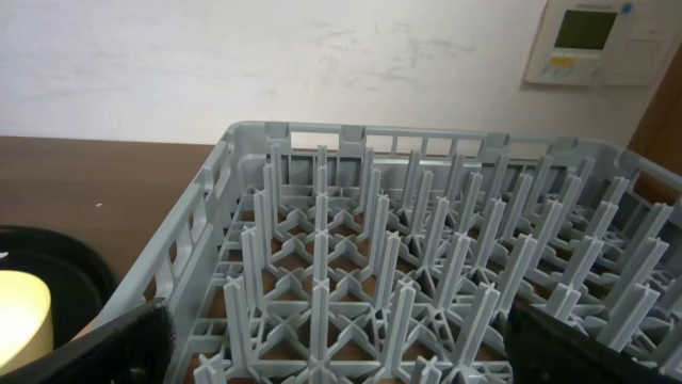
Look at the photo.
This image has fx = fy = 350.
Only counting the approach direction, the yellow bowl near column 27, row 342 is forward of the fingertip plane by 0.080 m.
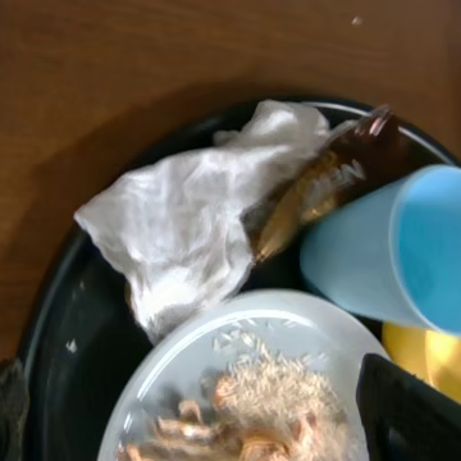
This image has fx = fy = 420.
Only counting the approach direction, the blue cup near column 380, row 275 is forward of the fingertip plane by 0.083 m.
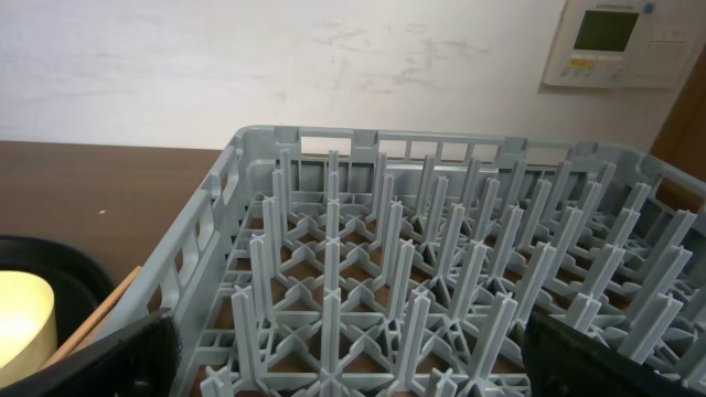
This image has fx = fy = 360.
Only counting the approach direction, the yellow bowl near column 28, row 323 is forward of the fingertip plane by 0.109 m.
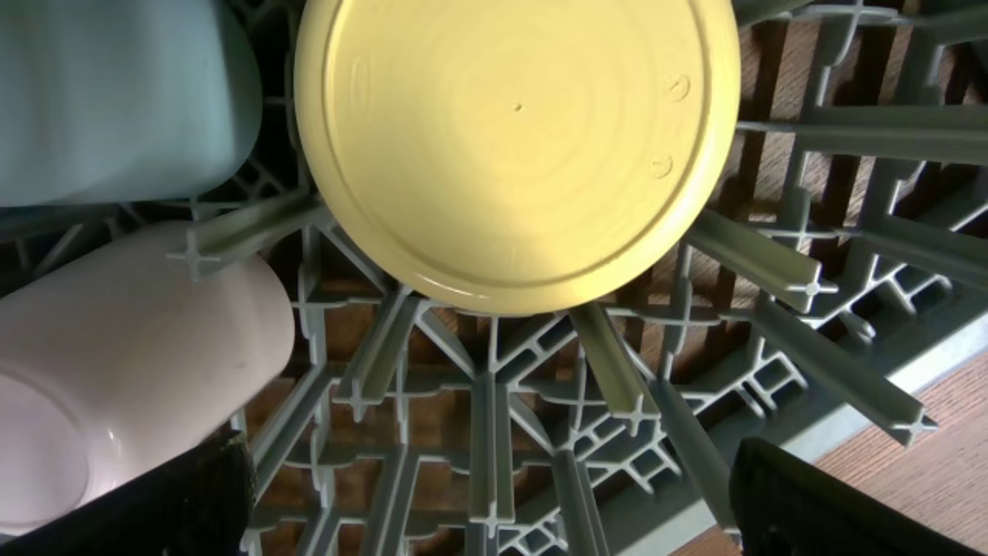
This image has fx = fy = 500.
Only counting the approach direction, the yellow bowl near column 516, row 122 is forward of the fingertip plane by 0.041 m.
